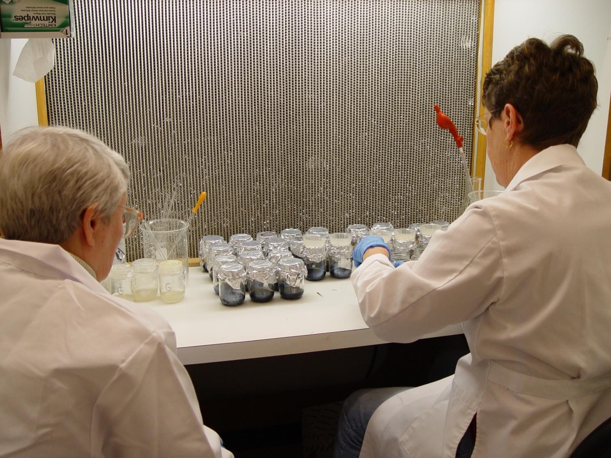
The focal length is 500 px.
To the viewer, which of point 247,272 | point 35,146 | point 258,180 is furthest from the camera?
point 258,180

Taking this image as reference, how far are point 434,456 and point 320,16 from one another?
142 cm

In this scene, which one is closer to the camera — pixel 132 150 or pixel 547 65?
pixel 547 65

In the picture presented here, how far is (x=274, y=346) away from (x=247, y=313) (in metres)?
0.19

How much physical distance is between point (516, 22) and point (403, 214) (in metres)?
0.83

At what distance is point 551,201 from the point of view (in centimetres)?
93

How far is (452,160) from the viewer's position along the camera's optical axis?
195 cm

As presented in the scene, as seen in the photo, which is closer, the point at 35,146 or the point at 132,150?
the point at 35,146

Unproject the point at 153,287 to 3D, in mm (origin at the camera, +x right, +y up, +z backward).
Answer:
(-463, -179, -1512)

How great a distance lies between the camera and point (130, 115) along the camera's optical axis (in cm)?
169

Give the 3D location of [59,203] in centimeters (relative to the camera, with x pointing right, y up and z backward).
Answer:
(-39, 4, -79)

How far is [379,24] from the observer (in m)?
1.78

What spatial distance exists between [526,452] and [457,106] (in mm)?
1326

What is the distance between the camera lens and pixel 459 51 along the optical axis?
187cm

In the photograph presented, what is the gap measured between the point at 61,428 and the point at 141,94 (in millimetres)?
1243

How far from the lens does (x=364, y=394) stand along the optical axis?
138cm

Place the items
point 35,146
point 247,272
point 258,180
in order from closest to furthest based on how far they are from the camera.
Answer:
point 35,146 < point 247,272 < point 258,180

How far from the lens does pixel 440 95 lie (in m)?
1.89

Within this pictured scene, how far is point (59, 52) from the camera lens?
1.59 meters

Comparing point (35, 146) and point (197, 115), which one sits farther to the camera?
point (197, 115)

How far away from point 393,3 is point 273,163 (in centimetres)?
71

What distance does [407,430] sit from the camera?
117 centimetres

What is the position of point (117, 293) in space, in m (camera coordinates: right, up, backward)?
(-0.58, -0.20, -1.52)
